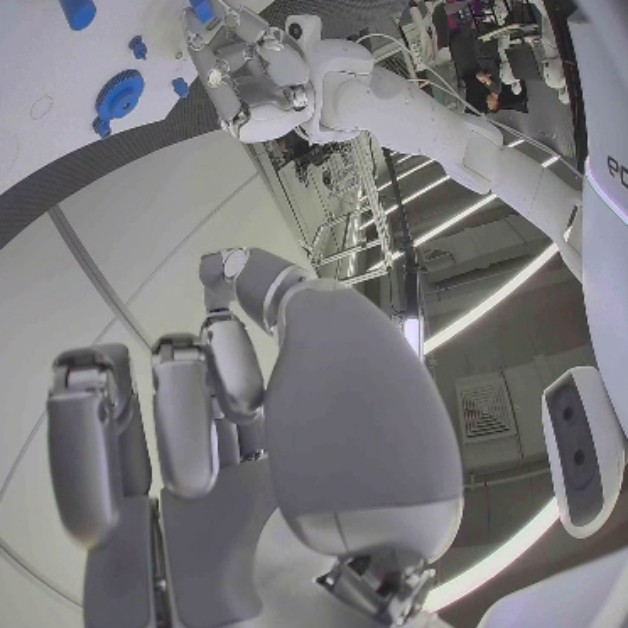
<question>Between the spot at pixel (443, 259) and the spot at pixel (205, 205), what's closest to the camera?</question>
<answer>The spot at pixel (205, 205).</answer>
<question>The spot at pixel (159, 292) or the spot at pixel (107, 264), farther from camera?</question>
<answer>The spot at pixel (159, 292).</answer>
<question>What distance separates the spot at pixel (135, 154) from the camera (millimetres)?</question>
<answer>318mm.</answer>
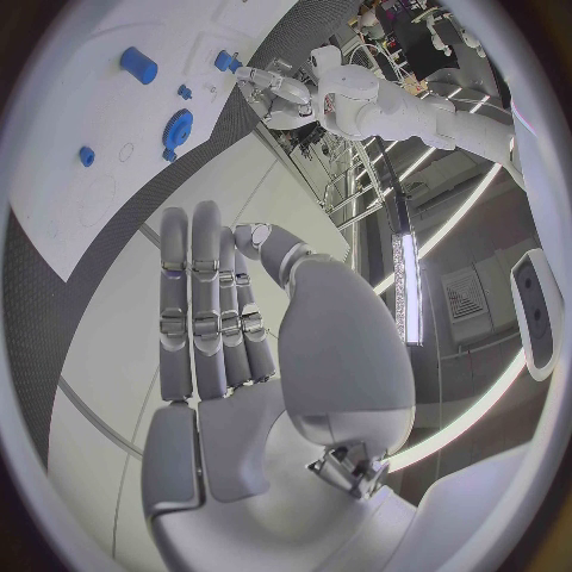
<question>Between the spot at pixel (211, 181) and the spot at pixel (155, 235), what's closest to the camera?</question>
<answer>The spot at pixel (155, 235).</answer>
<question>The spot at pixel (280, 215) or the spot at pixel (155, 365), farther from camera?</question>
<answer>The spot at pixel (280, 215).</answer>
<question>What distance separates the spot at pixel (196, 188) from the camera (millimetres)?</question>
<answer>1004mm.</answer>
